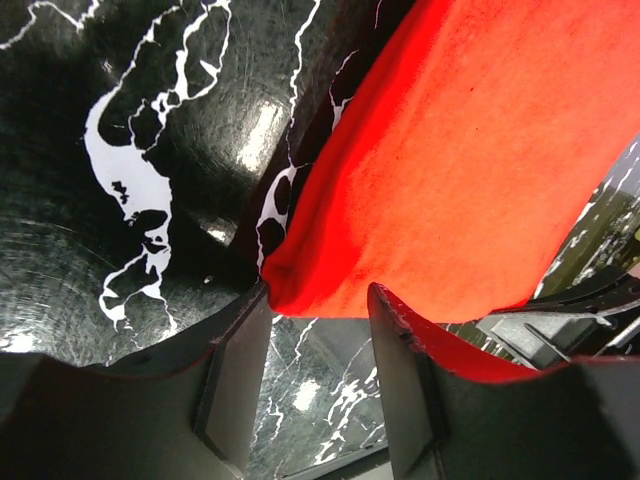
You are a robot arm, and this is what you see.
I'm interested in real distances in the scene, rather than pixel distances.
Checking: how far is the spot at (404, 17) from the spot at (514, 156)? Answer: 9.2 centimeters
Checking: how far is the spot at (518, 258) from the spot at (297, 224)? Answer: 17.9 centimeters
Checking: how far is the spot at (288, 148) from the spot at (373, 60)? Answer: 4.0 centimeters
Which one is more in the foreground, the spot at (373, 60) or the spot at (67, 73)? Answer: The spot at (67, 73)
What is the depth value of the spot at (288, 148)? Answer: 12.4 centimeters
